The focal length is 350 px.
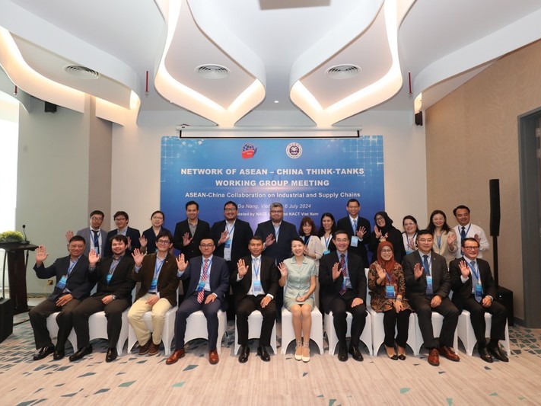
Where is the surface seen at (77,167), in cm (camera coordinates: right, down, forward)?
(-330, -60, 591)

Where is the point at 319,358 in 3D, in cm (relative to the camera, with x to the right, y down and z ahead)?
(50, 157, 353)

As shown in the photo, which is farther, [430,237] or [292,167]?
[292,167]

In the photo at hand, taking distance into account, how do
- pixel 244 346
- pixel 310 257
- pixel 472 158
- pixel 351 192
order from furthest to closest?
pixel 351 192, pixel 472 158, pixel 310 257, pixel 244 346

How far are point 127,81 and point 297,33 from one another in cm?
226

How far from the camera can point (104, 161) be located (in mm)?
6361

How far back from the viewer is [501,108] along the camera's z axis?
4817 mm

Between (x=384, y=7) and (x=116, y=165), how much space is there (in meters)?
5.28

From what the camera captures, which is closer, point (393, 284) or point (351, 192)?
point (393, 284)

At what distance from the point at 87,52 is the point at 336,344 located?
427 centimetres

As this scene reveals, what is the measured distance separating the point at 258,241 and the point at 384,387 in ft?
6.05

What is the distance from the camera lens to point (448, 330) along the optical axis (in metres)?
3.53

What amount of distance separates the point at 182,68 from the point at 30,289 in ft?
15.4

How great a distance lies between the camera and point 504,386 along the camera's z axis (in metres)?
2.92

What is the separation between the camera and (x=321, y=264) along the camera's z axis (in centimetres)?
393

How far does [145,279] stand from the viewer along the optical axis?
3856 millimetres

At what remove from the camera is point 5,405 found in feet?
8.55

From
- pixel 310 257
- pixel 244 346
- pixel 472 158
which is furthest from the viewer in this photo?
pixel 472 158

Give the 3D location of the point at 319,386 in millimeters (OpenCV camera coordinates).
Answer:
(409, 1543, 2937)

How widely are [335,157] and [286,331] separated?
12.1ft

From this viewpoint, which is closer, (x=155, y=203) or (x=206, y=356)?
(x=206, y=356)

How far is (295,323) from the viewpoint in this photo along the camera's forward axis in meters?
3.56

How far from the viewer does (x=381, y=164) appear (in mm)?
6448
